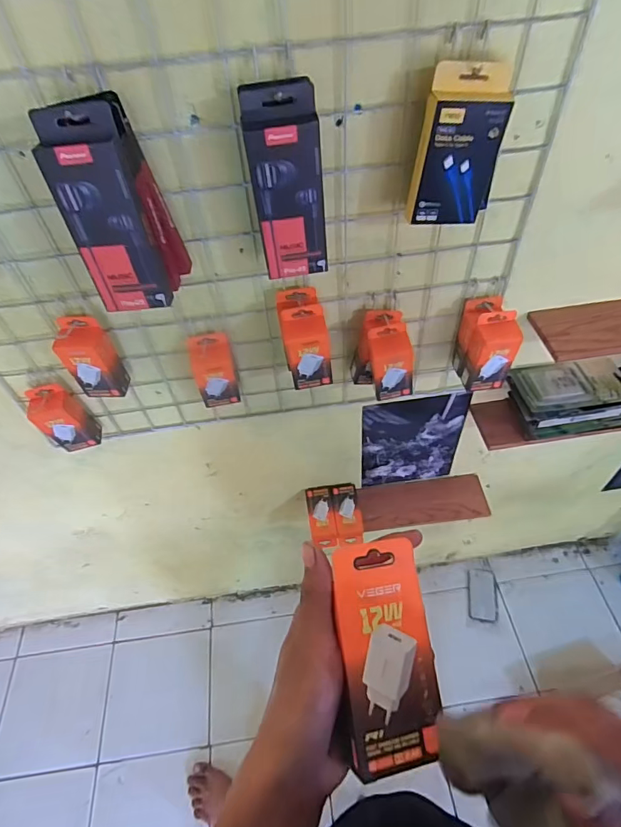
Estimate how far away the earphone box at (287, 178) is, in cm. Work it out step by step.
Edges: (274, 80), (304, 275)
Actual span: about 20.7 cm
Span in pixels = sqrt((304 - 274)^2 + (275 - 80)^2) = 197 px
Focal length: about 460 px
Depth = focal length * actual span / span in pixels = 460 * 20.7 / 197 = 48.3 cm
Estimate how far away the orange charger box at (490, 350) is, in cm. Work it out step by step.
Edges: (494, 311), (494, 389)
Actual span: about 11.3 cm
Span in pixels = 389 - 311 = 78 px
Depth = focal length * actual span / span in pixels = 460 * 11.3 / 78 = 66.6 cm
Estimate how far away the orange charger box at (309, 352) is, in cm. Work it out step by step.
Edges: (299, 306), (315, 387)
Actual span: about 11.0 cm
Span in pixels = sqrt((315 - 299)^2 + (387 - 306)^2) = 83 px
Depth = focal length * actual span / span in pixels = 460 * 11.0 / 83 = 61.0 cm
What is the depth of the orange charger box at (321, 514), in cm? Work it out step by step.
Edges: (317, 487), (325, 549)
Actual span: about 13.6 cm
Span in pixels = sqrt((325 - 317)^2 + (549 - 487)^2) = 63 px
Depth = focal length * actual span / span in pixels = 460 * 13.6 / 63 = 99.3 cm
